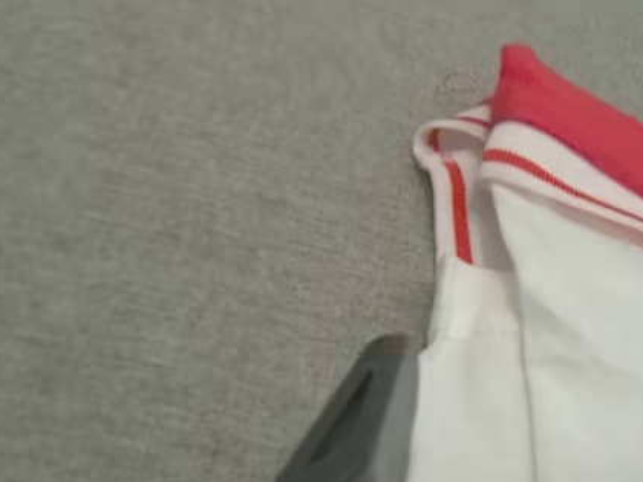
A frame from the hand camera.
The z-distance from the camera to the surface at 352,146 is 19.6 centimeters.
The surface at 518,17 sits 25.8 centimeters from the camera.
Between the surface at 464,470 and the surface at 227,182, the one lying at greater depth is the surface at 227,182.
The camera depth at the surface at 642,218 is 17.1 centimeters.
